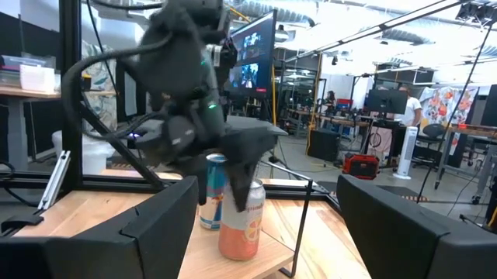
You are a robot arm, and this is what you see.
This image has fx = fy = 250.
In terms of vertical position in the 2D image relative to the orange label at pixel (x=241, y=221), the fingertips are further up.
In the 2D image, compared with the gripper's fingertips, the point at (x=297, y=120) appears higher.
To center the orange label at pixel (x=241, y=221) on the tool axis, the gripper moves 1.9 cm left and 19.4 cm down.
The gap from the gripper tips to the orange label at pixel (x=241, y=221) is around 29.4 cm.
